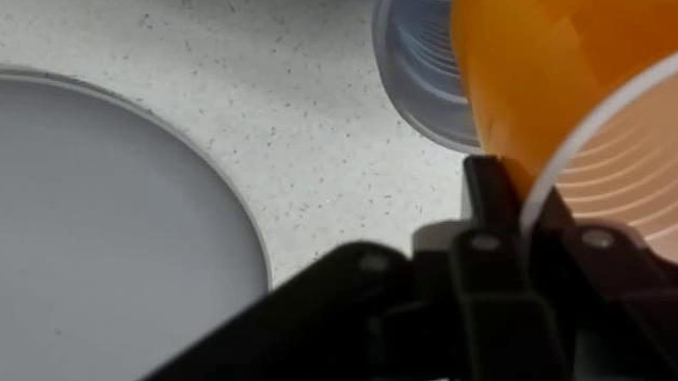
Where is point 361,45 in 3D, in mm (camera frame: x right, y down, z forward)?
(12, -73, 390)

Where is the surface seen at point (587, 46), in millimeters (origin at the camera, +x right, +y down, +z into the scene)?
(48, -28, 147)

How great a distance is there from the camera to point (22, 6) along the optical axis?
0.376 meters

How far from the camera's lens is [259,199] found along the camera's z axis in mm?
440

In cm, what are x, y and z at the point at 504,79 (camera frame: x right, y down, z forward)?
(3.7, -2.5, 17.0)

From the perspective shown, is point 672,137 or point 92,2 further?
point 92,2

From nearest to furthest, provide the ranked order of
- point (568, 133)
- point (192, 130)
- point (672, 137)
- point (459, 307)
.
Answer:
point (459, 307) < point (568, 133) < point (672, 137) < point (192, 130)

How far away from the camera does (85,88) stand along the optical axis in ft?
1.297

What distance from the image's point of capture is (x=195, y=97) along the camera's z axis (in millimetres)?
405

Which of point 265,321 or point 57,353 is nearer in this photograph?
point 265,321

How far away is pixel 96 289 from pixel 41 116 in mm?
114

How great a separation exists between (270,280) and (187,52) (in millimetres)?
148

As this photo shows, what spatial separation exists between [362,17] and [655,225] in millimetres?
212

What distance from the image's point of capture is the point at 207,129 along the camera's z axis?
41.5 cm

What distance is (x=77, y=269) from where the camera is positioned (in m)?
0.455

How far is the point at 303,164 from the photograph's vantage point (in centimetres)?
42.8

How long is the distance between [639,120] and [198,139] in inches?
10.13

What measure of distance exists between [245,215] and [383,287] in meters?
0.326

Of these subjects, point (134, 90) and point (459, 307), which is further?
point (134, 90)

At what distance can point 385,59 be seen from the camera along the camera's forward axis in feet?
0.815

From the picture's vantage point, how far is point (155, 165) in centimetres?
41.8

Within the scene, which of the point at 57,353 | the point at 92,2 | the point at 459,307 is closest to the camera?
the point at 459,307

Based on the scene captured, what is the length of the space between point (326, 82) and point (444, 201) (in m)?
0.100
